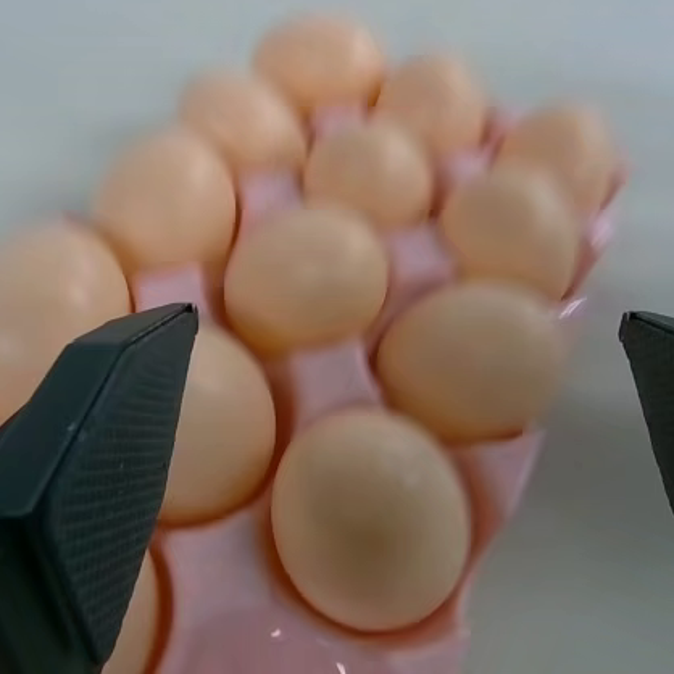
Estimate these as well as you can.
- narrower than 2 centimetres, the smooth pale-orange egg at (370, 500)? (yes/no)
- no
